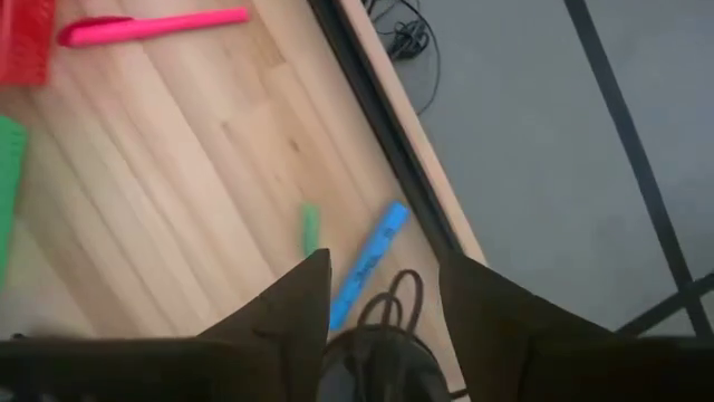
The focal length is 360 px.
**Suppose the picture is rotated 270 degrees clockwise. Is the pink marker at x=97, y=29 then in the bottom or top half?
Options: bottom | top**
bottom

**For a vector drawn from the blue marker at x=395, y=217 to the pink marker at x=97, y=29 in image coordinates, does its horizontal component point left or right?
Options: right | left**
left

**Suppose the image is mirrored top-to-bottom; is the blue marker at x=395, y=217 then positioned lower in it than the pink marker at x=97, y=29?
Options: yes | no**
no

